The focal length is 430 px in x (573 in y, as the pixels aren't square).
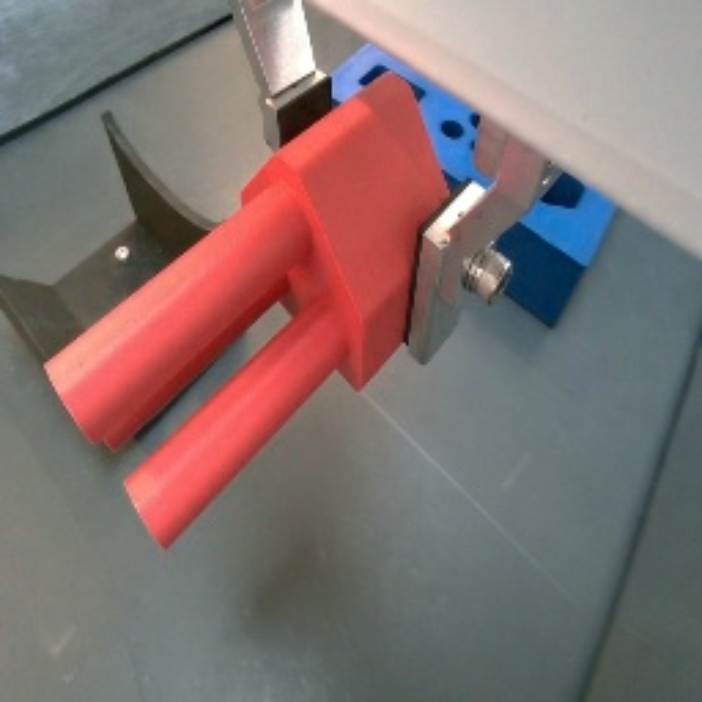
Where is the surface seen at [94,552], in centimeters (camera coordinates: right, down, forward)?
(-13.5, 8.2, 23.0)

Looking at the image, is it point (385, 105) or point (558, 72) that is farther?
point (385, 105)

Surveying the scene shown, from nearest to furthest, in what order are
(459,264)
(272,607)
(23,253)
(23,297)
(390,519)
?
(459,264) < (272,607) < (390,519) < (23,297) < (23,253)

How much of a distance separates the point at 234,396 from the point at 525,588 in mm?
195

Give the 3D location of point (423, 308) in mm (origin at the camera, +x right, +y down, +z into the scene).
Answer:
(23, -9, 123)

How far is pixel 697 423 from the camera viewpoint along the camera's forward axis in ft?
0.864

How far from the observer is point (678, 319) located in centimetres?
32.0

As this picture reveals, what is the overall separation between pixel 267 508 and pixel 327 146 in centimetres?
17.6

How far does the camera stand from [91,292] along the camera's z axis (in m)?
0.299

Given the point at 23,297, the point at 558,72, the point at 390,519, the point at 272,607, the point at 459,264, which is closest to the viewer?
the point at 558,72

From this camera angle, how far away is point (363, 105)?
118mm

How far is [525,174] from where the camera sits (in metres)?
0.099

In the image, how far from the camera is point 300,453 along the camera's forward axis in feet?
0.854

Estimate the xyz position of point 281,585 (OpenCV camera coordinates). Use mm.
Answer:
(-33, 94, 227)

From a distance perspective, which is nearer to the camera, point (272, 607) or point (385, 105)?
point (385, 105)

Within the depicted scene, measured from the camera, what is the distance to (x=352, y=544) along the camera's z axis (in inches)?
9.37

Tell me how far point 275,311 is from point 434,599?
0.174 m

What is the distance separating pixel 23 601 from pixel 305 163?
0.231m

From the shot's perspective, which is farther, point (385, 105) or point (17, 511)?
point (17, 511)

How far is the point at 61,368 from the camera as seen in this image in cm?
9.2

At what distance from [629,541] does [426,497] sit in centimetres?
11.8

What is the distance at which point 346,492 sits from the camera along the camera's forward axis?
0.251m

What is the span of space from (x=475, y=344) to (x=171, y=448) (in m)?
0.239
